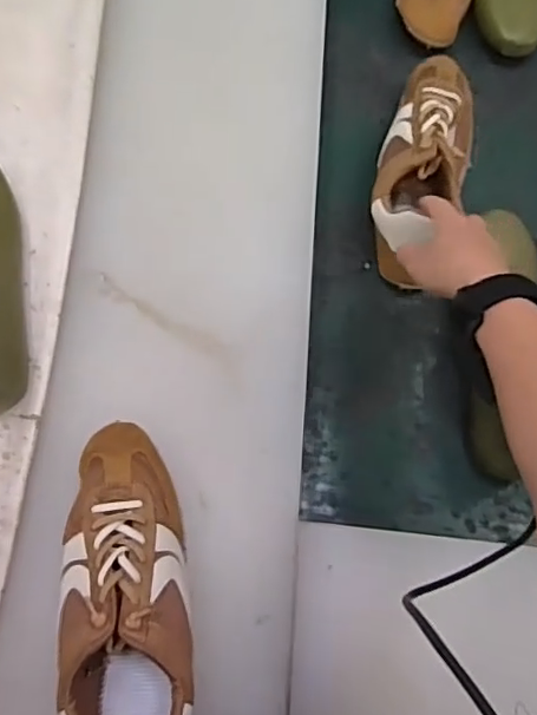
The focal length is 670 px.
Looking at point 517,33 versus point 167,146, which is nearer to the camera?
point 167,146

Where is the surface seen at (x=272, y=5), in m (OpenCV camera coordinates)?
(0.002, -0.373, 0.722)

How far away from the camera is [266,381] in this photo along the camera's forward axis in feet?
1.985

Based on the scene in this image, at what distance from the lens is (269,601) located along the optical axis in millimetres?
546

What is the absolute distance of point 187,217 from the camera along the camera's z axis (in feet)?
2.115

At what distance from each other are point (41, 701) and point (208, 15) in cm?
66.5

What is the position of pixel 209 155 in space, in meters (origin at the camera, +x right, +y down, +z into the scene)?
(-0.060, -0.201, 0.668)

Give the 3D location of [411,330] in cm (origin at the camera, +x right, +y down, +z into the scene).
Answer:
(13.9, -2.6, 68.0)

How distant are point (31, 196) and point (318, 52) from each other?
33.7 cm

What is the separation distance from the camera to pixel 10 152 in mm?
637

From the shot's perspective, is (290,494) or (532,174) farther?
(532,174)

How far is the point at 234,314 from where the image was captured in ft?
2.038

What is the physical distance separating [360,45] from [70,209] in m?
0.415

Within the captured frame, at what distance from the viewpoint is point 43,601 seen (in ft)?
1.686

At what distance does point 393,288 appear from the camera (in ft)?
2.269

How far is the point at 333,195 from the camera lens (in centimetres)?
71.5

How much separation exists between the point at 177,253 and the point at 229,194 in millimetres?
83

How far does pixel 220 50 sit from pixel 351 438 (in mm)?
419

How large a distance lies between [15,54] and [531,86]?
0.574 metres

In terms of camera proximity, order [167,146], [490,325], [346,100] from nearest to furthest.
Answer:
[490,325] → [167,146] → [346,100]

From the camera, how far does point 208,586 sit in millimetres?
538

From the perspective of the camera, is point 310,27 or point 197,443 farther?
point 310,27

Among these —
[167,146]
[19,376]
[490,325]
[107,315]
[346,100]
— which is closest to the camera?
[490,325]
